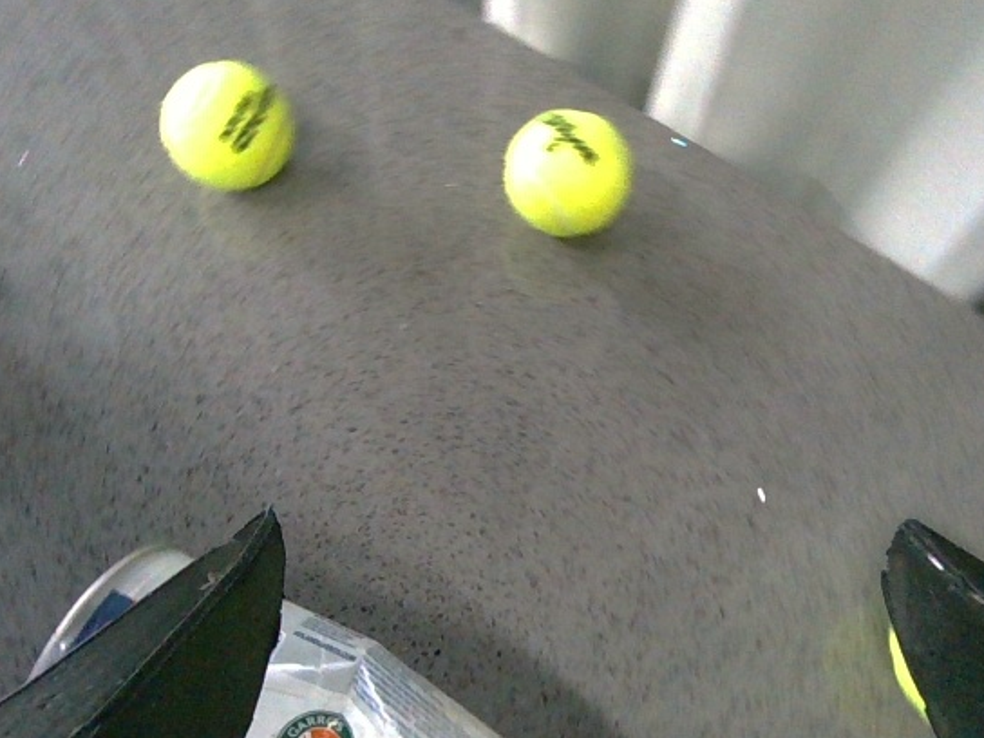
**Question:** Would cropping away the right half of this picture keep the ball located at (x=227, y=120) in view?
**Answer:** Yes.

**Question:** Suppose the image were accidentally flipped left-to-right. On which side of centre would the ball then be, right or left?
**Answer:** Right.

